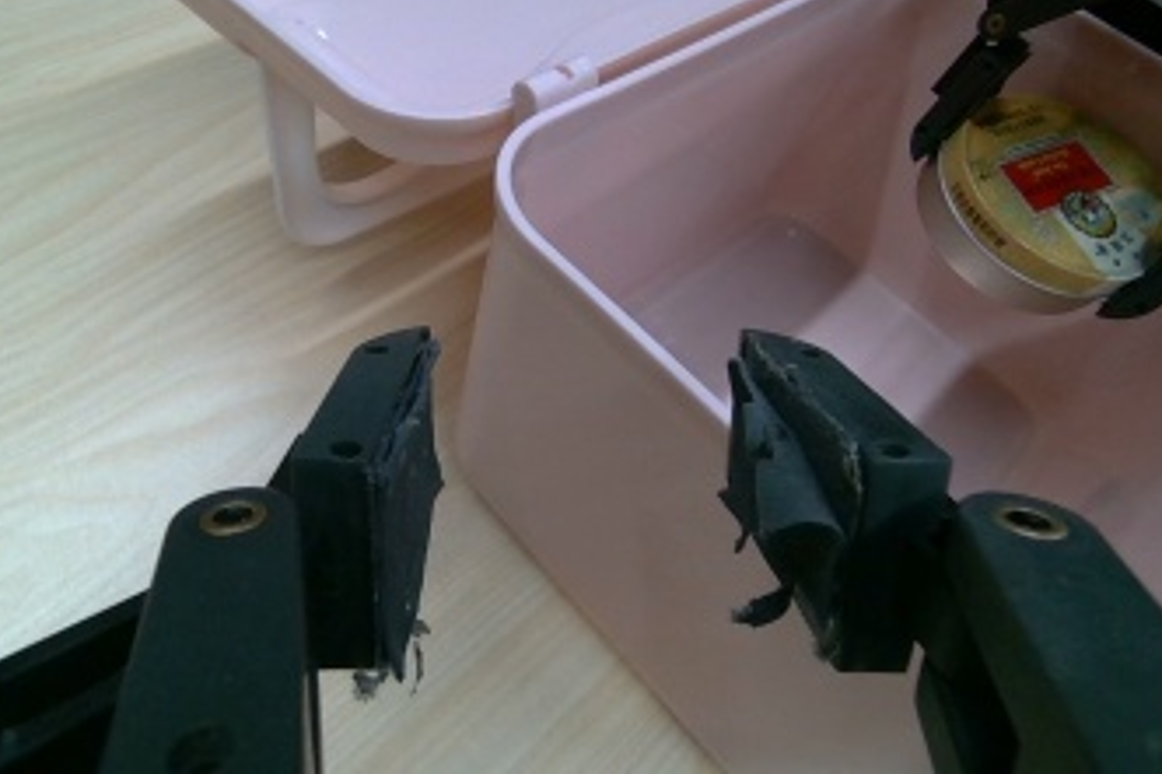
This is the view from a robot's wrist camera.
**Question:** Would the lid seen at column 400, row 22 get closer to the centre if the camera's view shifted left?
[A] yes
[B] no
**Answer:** [A] yes

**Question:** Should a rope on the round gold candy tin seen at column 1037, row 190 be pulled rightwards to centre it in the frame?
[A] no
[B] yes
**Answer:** [A] no

